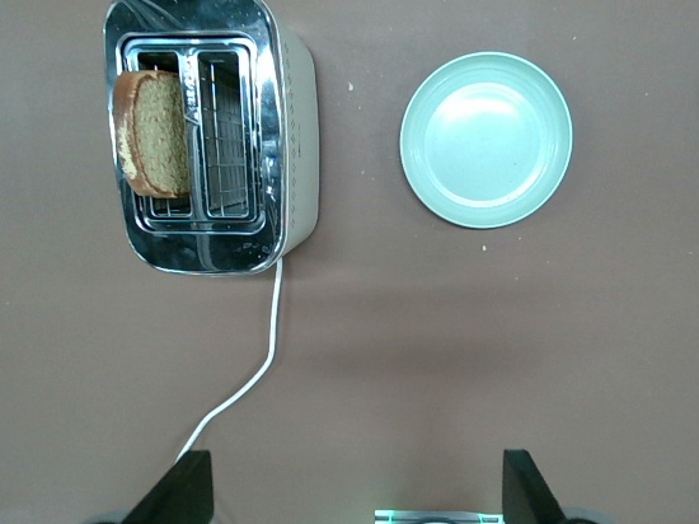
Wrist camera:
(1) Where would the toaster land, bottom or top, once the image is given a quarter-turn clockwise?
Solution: top
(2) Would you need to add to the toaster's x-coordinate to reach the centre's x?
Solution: yes
